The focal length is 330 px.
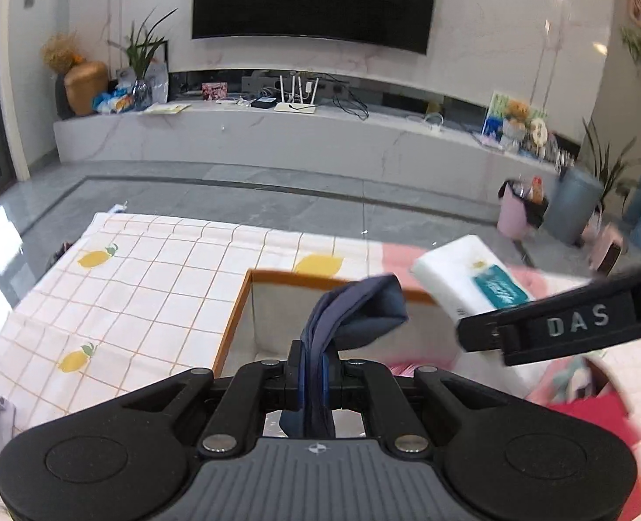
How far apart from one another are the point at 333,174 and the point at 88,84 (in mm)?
1561

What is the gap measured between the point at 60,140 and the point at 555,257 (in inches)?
115.64

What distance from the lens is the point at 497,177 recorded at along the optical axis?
1.454 m

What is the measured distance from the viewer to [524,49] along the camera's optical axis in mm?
1213

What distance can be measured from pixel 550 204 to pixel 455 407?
189.1cm

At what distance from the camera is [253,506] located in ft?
0.140

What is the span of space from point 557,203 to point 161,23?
2.352 metres

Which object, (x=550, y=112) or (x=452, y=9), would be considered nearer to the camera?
(x=452, y=9)

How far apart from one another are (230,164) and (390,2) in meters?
1.147

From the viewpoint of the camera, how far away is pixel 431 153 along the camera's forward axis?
4.723 ft

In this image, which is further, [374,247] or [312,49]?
[312,49]

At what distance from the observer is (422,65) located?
1388 mm

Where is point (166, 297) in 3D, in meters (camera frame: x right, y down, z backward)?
(-0.185, 0.043, -0.359)

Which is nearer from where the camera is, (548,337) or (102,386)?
(548,337)

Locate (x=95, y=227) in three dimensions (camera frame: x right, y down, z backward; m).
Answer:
(-0.379, -0.059, -0.454)

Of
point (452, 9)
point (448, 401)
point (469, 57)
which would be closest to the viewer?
point (448, 401)

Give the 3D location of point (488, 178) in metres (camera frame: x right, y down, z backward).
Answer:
(0.853, -0.421, -1.468)

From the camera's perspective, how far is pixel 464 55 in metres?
1.313

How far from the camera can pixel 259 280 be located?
0.263 meters

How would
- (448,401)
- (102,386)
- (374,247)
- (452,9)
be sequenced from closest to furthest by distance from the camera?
1. (448,401)
2. (102,386)
3. (374,247)
4. (452,9)

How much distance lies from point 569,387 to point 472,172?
141.8 cm

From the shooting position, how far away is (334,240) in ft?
1.542

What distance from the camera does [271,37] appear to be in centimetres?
136.7
